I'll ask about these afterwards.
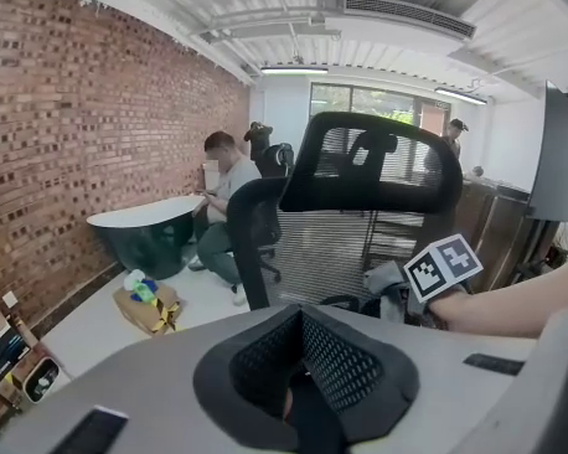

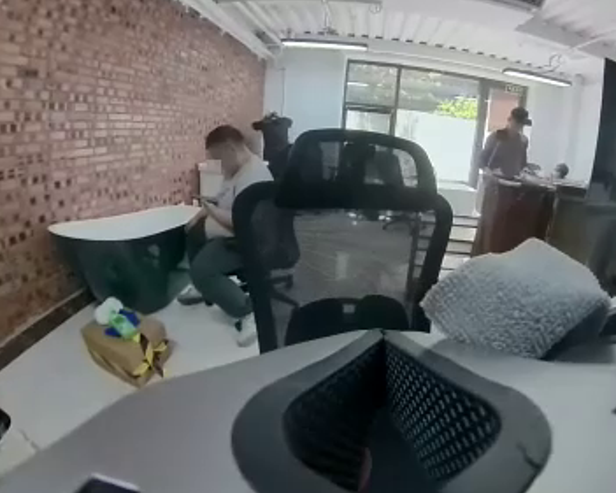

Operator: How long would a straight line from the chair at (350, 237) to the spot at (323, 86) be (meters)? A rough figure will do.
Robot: 4.17
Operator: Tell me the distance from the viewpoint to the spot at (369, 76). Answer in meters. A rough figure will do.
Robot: 3.69
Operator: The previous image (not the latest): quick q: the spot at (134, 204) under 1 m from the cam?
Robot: no
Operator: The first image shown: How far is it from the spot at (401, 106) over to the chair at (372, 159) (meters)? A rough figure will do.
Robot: 4.38
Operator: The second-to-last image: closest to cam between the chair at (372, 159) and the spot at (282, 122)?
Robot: chair at (372, 159)
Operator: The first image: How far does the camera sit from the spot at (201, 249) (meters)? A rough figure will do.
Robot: 1.26
